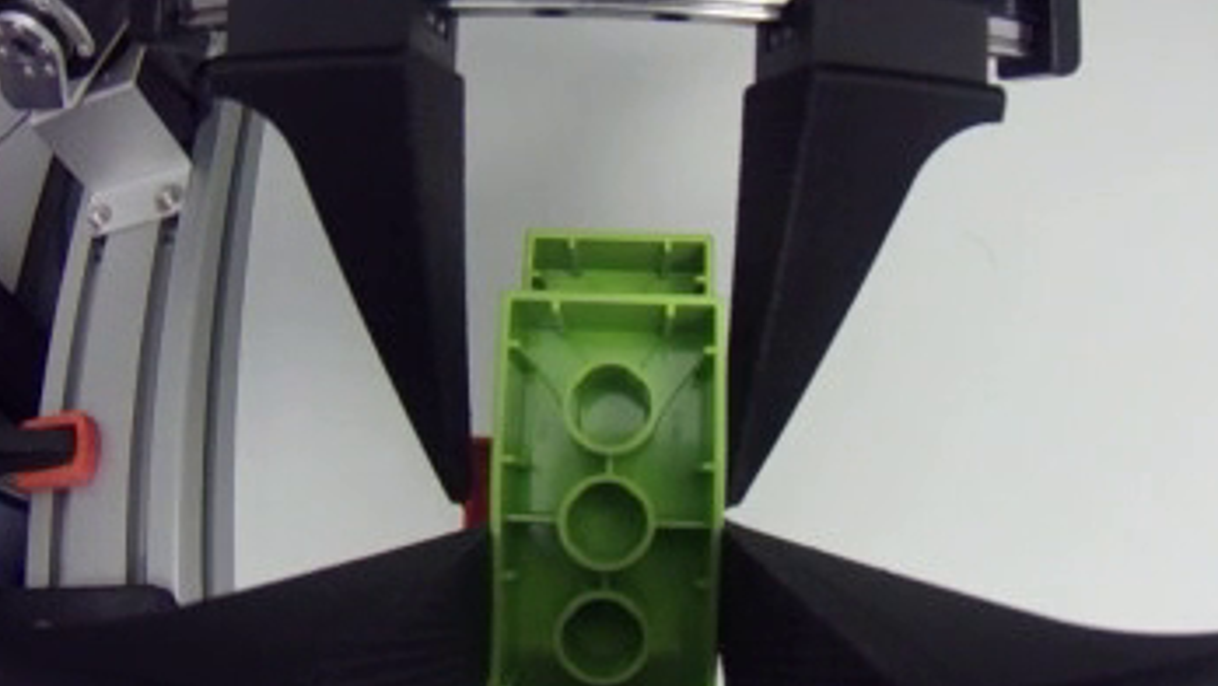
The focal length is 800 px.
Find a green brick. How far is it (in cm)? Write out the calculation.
Position in the image: (614, 334)
Edge pixels: (491, 488), (722, 491)
Span in pixels = √((722 − 491)² + (491 − 488)²) = 231 px
Real span ≈ 3.4 cm
Distance from the camera = focal length × real span ÷ span in pixels = 800 × 3.4 ÷ 231 = 11.8 cm
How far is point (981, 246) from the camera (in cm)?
30.6
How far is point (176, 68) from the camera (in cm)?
29.4
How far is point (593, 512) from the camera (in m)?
0.11
